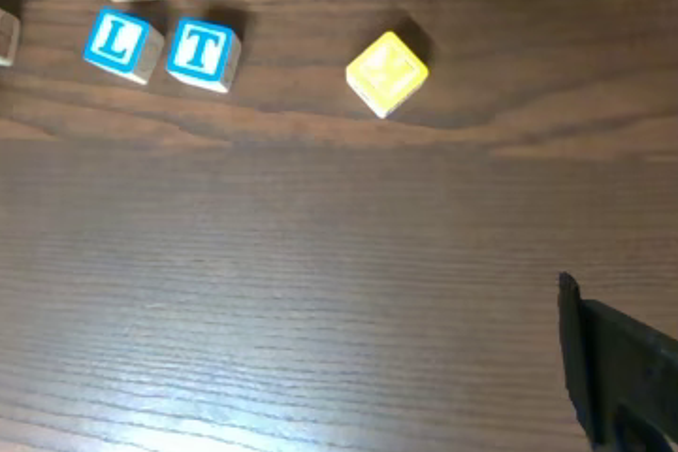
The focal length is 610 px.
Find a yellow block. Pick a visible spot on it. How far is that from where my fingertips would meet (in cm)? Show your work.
Where the fingertips would meet: at (247, 370), depth: about 9.5 cm
Yellow block: at (387, 72), depth: about 30.4 cm
Forward = object depth - fingertip depth = 30.4 - 9.5 = 20.9 cm
Right of the fingertips: about 6.9 cm
Down from the fingertips: about -7.1 cm
Total distance = sqrt(forward^2 + right^2 + down^2) = sqrt(20.9^2 + 6.9^2 + (-7.1)^2) = 23.1 cm
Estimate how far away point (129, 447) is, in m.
0.336
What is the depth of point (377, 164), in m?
0.329
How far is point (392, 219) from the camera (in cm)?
32.6
